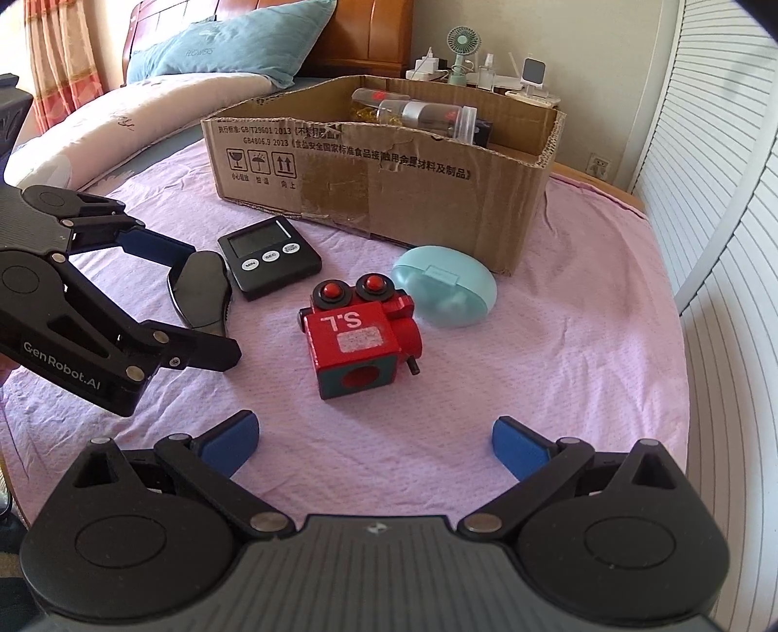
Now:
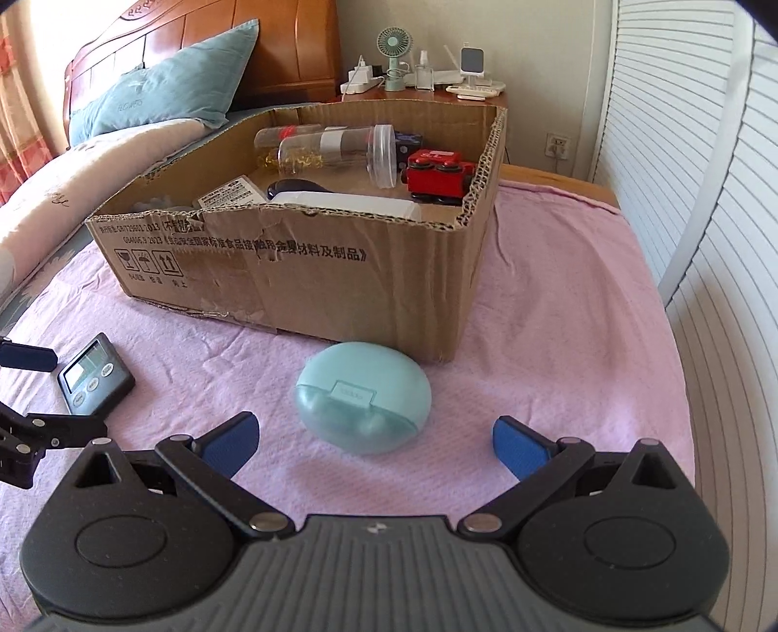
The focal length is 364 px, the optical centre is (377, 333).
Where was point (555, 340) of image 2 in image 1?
[586, 285]
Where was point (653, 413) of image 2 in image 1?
[658, 351]
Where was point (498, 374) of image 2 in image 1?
[542, 296]
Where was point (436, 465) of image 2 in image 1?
[496, 344]
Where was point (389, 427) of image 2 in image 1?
[467, 305]
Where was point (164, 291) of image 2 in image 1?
[266, 192]
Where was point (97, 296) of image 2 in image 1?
[183, 195]
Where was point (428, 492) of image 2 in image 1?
[489, 361]
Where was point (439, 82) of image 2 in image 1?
[499, 86]
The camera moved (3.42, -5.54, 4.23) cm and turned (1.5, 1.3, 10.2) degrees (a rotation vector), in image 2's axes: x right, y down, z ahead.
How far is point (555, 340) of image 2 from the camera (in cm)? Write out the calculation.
Same point in image 1: (586, 285)
Lens distortion: too large to triangulate
Depth ~ 18.2 cm
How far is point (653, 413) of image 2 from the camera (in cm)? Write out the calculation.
Same point in image 1: (658, 351)
Lens distortion: too large to triangulate
Depth ~ 14.0 cm
